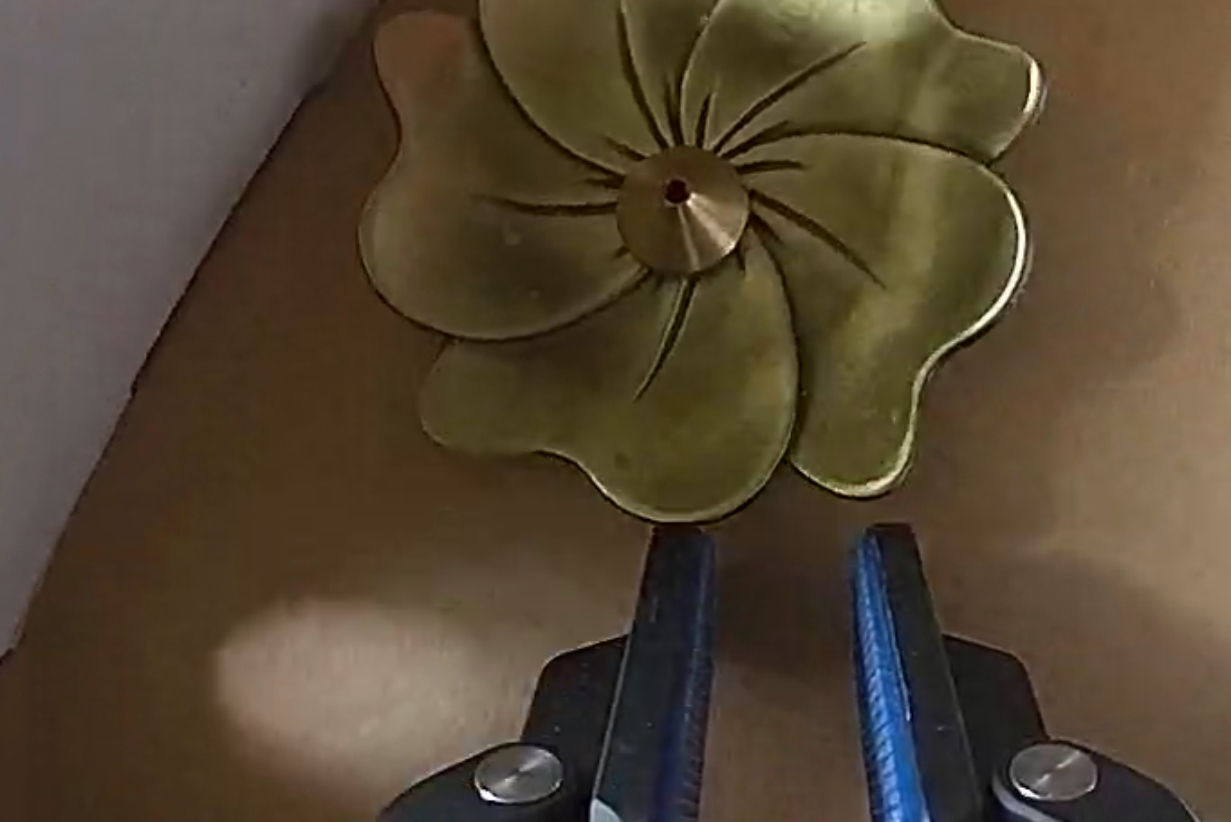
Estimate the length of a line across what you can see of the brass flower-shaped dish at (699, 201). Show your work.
Actual span ~ 7.8 cm
Edges: (394, 163), (1018, 209)
Span in the image = sqrt((1018 - 394)**2 + (209 - 163)**2) = 626 px
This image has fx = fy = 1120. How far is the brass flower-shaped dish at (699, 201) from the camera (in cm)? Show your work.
Depth = focal length * actual span / span in the image = 1120 * 7.8 / 626 = 14.0 cm
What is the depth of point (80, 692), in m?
0.13
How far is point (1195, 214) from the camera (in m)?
0.14
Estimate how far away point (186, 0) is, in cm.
11.2
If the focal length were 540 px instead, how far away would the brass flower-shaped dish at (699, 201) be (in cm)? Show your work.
Depth = focal length * actual span / span in the image = 540 * 7.8 / 626 = 6.7 cm
